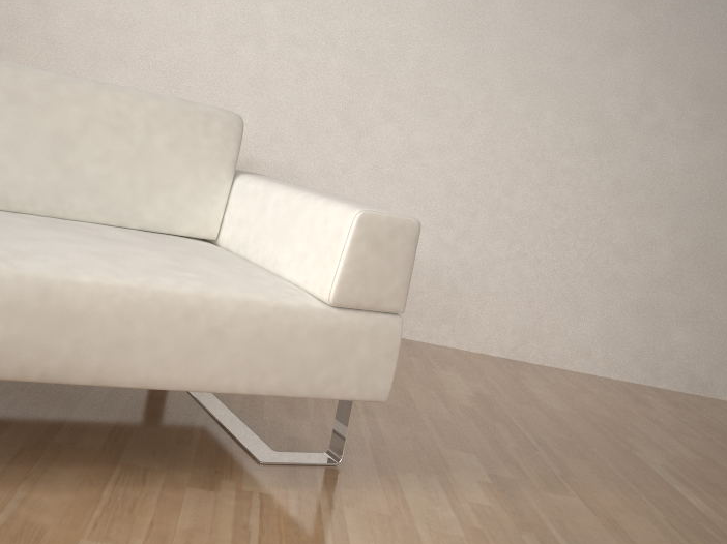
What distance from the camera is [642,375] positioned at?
12.7ft

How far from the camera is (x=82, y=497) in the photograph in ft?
5.35

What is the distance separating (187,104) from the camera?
231cm

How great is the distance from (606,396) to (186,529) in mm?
2208

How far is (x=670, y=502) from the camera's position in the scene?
2384 millimetres

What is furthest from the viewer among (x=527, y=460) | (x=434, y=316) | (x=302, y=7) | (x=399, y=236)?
(x=434, y=316)

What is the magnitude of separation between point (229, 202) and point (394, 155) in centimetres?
142

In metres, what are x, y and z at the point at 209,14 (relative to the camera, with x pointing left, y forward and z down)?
(0.61, 3.49, -1.02)

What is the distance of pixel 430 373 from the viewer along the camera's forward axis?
322 cm

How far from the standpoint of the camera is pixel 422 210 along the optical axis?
3.69 metres

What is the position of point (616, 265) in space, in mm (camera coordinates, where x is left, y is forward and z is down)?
(-1022, 3795, -36)

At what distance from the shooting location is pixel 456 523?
1.92 metres

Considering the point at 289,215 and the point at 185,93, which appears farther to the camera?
the point at 185,93

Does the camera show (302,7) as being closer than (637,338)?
Yes

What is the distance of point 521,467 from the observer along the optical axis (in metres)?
2.39

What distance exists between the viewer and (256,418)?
7.54 ft

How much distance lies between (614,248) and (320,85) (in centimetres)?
136

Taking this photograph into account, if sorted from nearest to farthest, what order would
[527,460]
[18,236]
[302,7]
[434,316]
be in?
[18,236] → [527,460] → [302,7] → [434,316]

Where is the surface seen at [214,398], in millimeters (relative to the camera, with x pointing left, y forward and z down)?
(379, 2361, 319)

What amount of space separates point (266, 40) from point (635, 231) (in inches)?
66.1

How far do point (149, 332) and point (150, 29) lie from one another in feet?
7.11

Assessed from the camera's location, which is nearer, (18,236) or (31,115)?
(18,236)

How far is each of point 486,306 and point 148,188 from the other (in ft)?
6.20
